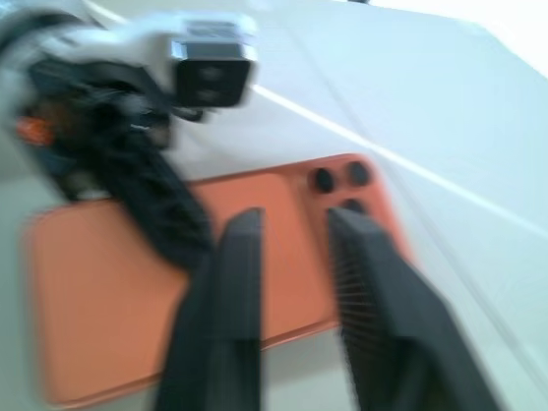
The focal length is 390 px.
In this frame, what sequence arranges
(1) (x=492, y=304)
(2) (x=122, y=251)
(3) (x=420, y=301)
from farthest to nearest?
1. (1) (x=492, y=304)
2. (2) (x=122, y=251)
3. (3) (x=420, y=301)

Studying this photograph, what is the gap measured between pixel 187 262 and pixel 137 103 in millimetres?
70

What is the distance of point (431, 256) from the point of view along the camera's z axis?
29.4cm

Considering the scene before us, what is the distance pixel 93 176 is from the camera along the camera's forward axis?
6.24 inches

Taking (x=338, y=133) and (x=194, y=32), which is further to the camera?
(x=338, y=133)

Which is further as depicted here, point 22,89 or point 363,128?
point 363,128

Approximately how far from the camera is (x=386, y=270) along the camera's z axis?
0.07 meters

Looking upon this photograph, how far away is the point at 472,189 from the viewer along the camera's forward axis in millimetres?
359

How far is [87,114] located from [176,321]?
0.12m

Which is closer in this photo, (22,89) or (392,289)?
(392,289)

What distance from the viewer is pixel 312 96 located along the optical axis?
1.279 ft

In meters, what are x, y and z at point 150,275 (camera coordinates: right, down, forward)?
(-0.048, 0.027, 0.148)

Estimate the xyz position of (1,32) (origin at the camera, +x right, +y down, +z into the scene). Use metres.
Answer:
(-0.120, -0.076, 0.163)

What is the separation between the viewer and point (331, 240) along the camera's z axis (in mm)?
89

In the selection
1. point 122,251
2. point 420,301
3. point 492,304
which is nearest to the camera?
point 420,301

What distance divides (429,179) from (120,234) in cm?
28.4

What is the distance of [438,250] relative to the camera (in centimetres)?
30.0

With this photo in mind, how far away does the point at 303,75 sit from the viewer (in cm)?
41.5

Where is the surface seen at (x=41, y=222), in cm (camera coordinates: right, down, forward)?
(-9.1, 0.7, 14.7)

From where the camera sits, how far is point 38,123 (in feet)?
0.51

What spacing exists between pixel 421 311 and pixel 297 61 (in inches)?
16.09

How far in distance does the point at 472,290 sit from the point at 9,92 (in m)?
0.30

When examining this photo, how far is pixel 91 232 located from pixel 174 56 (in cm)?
8.3
